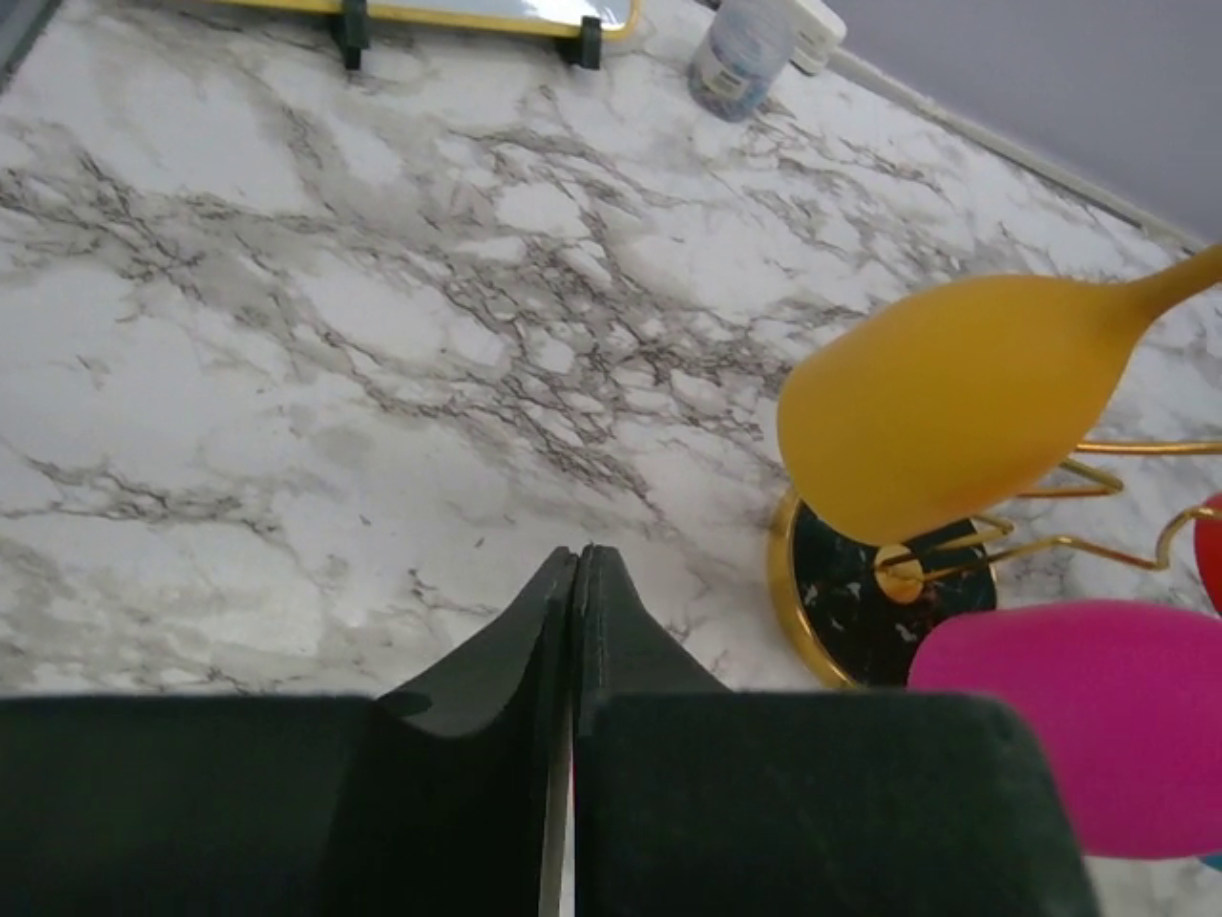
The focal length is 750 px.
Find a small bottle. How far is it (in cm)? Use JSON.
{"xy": [745, 52], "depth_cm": 49.4}
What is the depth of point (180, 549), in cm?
32.1
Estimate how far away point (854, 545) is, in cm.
43.2
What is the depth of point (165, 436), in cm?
33.4
